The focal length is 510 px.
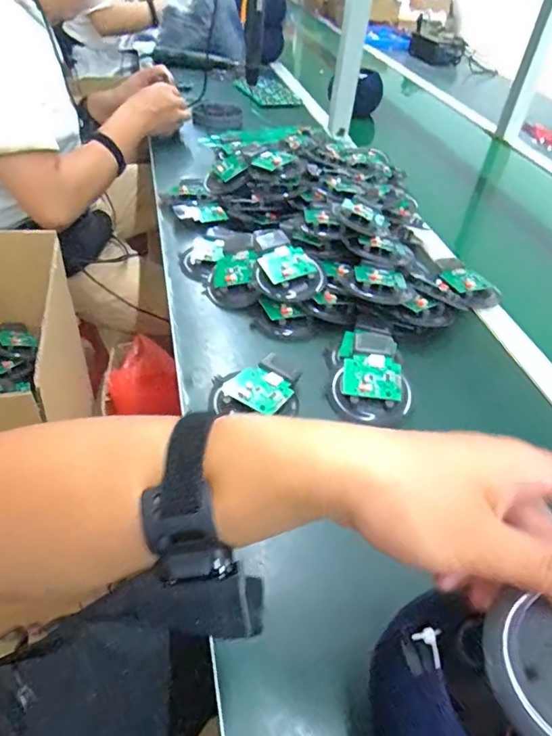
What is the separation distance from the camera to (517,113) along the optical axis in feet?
3.864

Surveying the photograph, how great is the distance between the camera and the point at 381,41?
182.0 cm

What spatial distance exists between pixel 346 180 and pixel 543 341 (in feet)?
2.081

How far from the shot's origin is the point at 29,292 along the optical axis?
855 mm

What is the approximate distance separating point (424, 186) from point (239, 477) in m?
2.002

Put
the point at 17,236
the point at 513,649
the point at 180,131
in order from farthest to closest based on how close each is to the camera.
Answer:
the point at 180,131, the point at 17,236, the point at 513,649

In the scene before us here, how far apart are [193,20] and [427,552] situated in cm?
162.7

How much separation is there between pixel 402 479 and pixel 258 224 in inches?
23.52

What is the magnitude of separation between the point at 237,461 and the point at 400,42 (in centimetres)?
208.0

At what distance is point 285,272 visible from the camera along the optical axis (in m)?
0.628

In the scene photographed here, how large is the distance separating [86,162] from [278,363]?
22.95 inches

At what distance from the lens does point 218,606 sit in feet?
0.871

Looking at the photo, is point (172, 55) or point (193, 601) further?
point (172, 55)

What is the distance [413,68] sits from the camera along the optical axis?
1813 mm

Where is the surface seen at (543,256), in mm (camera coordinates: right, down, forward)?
(584, -243, 1113)

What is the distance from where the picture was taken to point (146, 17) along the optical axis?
1.701 meters

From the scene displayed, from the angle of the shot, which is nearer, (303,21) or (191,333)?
(191,333)

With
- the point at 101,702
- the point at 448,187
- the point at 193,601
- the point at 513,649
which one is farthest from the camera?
the point at 448,187

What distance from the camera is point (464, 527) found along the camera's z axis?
0.236 metres

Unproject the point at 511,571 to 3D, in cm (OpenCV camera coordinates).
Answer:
(10.8, 9.3, 23.4)

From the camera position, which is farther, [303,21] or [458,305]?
[303,21]

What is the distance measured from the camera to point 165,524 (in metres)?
0.258

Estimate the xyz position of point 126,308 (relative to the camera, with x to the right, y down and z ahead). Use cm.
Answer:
(-31.5, -12.7, 107.7)
